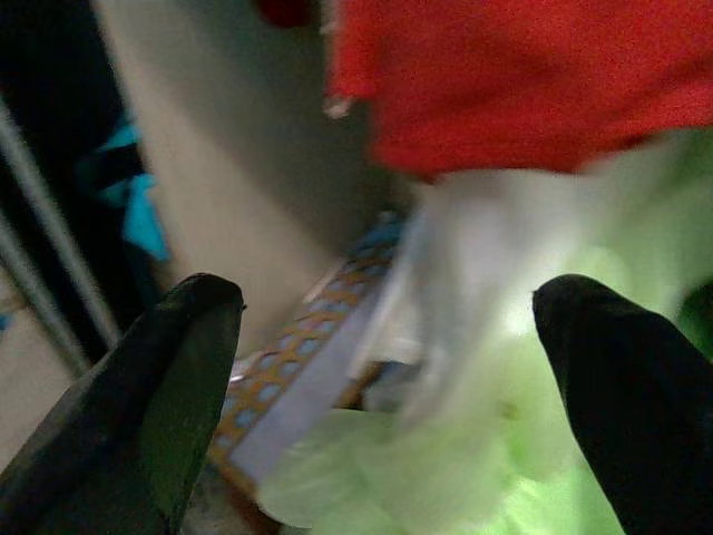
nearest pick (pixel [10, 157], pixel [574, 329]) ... pixel [574, 329]
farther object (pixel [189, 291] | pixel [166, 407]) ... pixel [189, 291]
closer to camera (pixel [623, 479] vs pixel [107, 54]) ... pixel [623, 479]
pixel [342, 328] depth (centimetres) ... 56.7
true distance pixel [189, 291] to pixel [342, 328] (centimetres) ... 48.9
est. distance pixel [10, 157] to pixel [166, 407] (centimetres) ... 45.4
